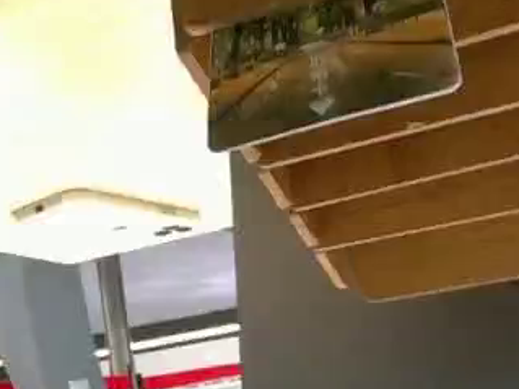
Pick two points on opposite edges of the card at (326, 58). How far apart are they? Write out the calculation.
Actual size: about 5.0 cm
Edge pixels: (210, 89), (449, 27)
Apparent size = sqrt((449 - 210)^2 + (89 - 27)^2) = 247 px
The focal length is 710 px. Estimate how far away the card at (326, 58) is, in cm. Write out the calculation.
Depth = focal length * actual size / apparent size = 710 * 5.0 / 247 = 14.4 cm
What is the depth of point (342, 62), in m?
0.14
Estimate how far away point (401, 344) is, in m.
0.35
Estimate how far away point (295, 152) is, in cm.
19.3
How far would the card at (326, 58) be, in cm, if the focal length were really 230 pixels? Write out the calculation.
Depth = focal length * actual size / apparent size = 230 * 5.0 / 247 = 4.7 cm
